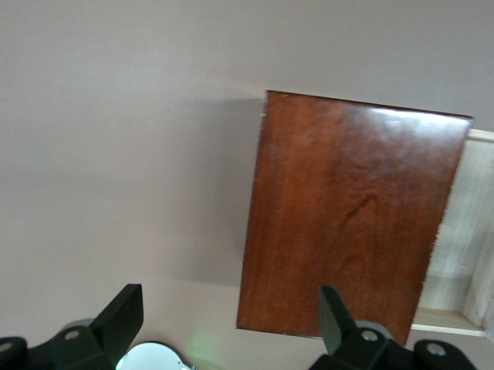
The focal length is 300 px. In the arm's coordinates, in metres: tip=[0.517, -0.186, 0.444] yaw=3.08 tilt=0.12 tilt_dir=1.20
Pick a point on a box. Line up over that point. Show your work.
Box: at (347, 216)
Where the gripper would land: (248, 198)
Offset right in the image ≈ 0.132 m
Offset up in the image ≈ -0.026 m
Image right, in the arm's axes = (cos(yaw), sin(yaw)) = (cos(3.08), sin(3.08)) = (-0.998, 0.062)
Image up, in the arm's axes = (-sin(yaw), cos(yaw)) = (-0.062, -0.998)
Move = offset right × image right + offset up × image up = 0.132 × (-0.998, 0.062) + (-0.026) × (-0.062, -0.998) = (-0.130, 0.034) m
New position = tip + move = (0.517, -0.186) + (-0.130, 0.034) = (0.387, -0.152) m
Length of the move = √((-0.130)² + 0.034²) = 0.134 m
Lined up already (within 0.02 m)? 0.134 ≥ 0.02, so no
